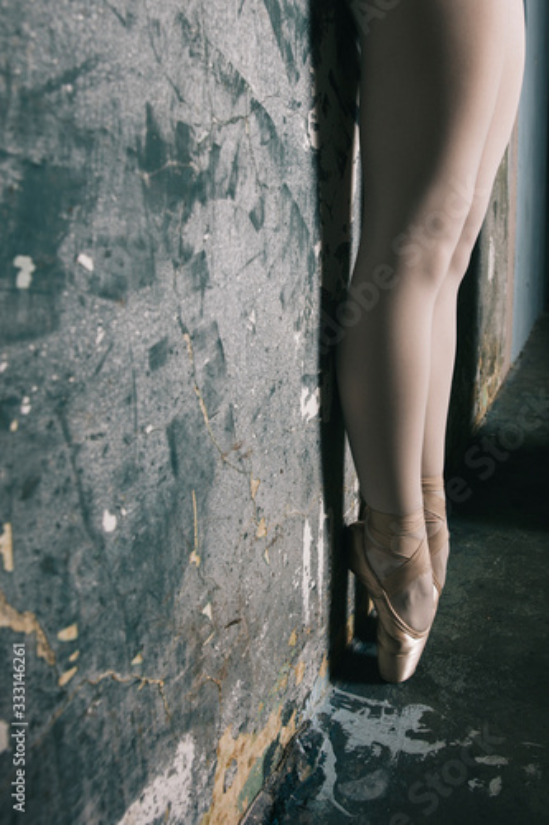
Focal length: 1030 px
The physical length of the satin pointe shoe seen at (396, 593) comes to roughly 0.25m.
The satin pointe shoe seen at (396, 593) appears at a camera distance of 1.54m.
